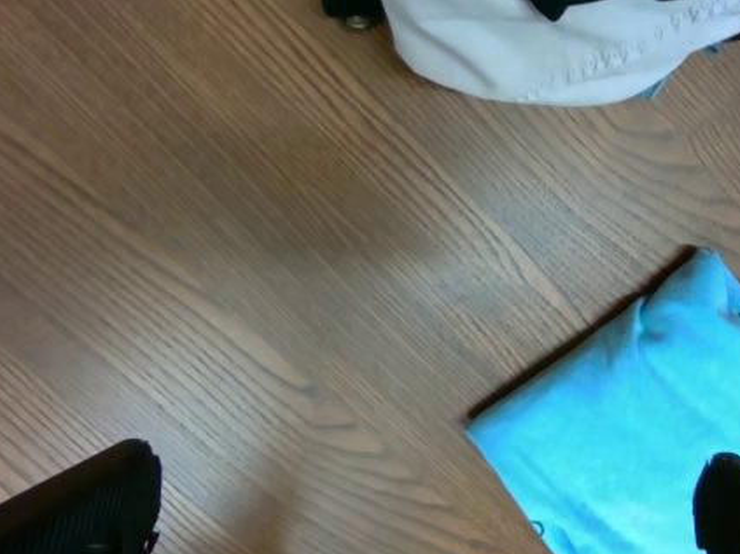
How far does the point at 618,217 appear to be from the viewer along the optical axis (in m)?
0.357

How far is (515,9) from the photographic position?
22.9cm

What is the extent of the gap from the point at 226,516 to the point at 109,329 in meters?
0.151

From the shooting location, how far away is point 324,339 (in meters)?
0.382

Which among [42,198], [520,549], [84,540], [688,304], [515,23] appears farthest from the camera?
[520,549]

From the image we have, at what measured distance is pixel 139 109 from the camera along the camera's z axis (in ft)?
1.182

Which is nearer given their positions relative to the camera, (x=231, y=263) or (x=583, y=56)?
(x=583, y=56)

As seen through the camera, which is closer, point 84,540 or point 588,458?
point 84,540

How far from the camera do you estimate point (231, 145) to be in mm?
361

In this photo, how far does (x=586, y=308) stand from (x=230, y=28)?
286 mm

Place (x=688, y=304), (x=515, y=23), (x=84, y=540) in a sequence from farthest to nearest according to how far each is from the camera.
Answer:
(x=688, y=304) → (x=515, y=23) → (x=84, y=540)

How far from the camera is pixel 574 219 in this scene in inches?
14.11

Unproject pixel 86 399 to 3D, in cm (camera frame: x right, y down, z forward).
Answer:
(-18.5, 8.1, 39.7)

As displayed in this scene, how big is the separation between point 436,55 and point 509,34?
3.9 cm

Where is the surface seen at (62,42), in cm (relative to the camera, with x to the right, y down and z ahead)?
(-18.1, -13.9, 35.5)

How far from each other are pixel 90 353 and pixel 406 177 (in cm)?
23.6

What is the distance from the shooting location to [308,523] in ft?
1.336

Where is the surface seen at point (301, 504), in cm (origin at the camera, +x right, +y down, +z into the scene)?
(-4.6, 15.9, 40.4)

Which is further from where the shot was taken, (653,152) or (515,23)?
(653,152)

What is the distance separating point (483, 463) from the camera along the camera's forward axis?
393mm

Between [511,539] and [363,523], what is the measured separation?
108mm

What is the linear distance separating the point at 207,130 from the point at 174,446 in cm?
21.1

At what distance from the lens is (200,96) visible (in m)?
0.357
